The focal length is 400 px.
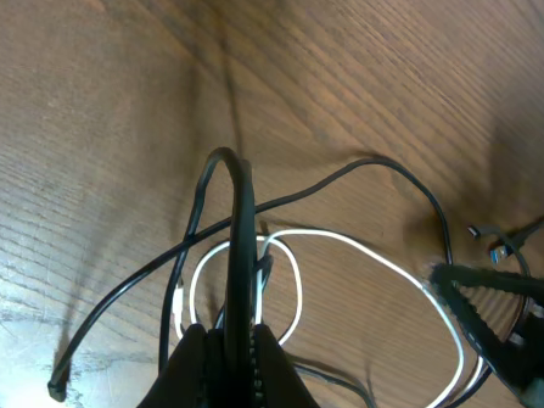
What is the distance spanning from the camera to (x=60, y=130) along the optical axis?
0.737ft

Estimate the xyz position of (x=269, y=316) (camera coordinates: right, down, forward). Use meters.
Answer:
(-0.003, 0.084, 0.297)

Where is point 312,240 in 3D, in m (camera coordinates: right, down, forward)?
(0.030, 0.028, 0.307)

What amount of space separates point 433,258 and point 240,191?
30.2 centimetres

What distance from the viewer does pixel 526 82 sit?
387 millimetres

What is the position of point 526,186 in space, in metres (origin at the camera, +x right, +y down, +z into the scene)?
(0.241, -0.016, 0.401)

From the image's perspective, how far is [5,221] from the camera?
8.53 inches

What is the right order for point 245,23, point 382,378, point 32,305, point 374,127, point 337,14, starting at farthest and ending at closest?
point 382,378 → point 374,127 → point 337,14 → point 245,23 → point 32,305

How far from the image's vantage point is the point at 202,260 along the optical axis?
271mm

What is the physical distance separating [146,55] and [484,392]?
0.434 m

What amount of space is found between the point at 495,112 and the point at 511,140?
0.110 feet

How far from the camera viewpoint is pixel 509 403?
1.395ft

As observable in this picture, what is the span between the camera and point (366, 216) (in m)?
0.326

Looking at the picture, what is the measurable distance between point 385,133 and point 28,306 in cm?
28.4

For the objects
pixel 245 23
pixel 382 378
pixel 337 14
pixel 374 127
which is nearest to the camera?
pixel 245 23

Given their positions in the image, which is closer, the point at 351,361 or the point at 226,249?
the point at 226,249

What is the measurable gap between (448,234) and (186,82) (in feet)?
0.853

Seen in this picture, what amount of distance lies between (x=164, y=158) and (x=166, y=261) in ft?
0.224

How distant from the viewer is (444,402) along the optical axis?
15.20 inches

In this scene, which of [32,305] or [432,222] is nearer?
[32,305]

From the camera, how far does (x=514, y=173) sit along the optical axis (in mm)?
392

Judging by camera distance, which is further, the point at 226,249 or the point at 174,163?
the point at 226,249

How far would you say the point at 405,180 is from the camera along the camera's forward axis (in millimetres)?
339
